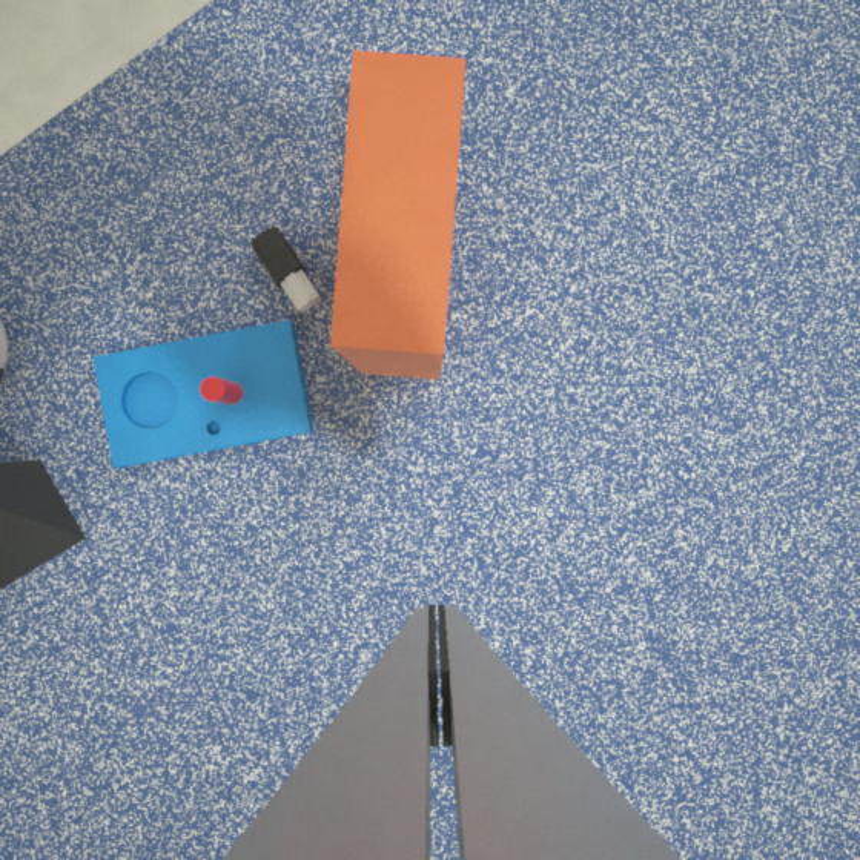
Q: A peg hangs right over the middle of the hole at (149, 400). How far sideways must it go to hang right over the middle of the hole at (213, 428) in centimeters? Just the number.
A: 3.2
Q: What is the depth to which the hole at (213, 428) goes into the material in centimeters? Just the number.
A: 0.6
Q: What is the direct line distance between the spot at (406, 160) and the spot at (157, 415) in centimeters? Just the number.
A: 16.4
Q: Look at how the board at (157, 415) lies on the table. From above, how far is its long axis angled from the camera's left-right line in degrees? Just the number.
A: 11
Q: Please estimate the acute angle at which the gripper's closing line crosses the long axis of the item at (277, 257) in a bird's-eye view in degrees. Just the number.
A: 58
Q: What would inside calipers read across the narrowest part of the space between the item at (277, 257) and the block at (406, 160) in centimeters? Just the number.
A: 2.1
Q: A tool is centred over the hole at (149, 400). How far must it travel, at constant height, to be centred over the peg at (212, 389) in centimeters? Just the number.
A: 3.8
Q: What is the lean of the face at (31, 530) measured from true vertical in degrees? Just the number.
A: 28
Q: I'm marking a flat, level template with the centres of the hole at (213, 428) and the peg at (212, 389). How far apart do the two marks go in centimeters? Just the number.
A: 1.8
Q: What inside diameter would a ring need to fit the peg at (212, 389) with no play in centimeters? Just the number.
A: 1.0
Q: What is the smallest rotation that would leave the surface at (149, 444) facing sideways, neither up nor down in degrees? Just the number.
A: 90
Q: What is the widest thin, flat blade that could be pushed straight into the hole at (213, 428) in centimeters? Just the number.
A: 0.6
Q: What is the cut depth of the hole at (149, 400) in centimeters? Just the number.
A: 0.4
